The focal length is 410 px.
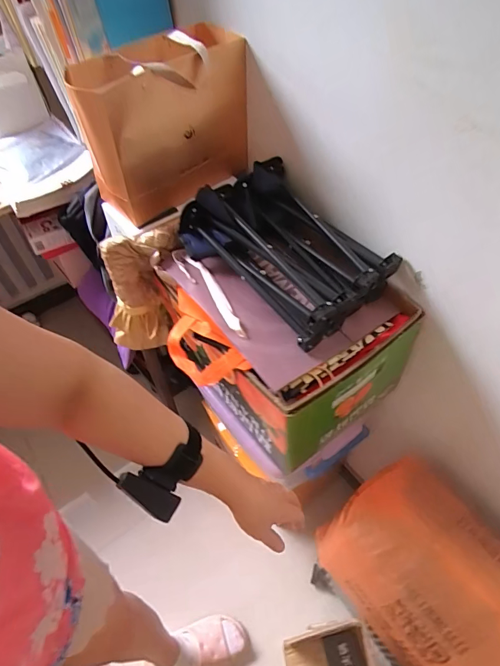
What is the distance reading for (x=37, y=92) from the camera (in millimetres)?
1097

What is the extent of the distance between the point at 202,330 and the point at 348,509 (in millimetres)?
442

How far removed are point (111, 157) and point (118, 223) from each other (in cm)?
16.5

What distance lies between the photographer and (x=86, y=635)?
23.54 inches

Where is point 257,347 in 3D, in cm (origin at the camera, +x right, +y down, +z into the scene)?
(1.2, 2.3, 63.5)

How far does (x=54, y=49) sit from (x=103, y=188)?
1.080 feet

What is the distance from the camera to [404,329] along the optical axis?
0.647 metres

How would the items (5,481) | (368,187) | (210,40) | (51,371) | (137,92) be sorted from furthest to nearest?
(368,187)
(210,40)
(137,92)
(5,481)
(51,371)

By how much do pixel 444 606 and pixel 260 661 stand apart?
653 millimetres

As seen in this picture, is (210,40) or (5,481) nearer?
(5,481)

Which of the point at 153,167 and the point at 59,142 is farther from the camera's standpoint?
the point at 59,142

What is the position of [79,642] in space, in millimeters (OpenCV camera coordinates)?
(-247, 450, 591)

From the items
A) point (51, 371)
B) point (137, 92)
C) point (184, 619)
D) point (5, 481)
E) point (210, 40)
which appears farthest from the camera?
point (184, 619)

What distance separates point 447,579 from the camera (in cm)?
66.9

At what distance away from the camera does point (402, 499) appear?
741mm

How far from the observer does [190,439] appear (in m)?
0.447

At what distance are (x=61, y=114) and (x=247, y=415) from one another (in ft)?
3.142

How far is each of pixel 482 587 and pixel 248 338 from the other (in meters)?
0.560

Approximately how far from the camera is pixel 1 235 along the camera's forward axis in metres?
1.519

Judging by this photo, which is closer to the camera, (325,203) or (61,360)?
(61,360)

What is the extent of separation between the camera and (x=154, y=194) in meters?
0.815

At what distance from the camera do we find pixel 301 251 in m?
0.706

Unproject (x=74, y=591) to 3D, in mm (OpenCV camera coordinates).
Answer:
(-228, 336, 528)
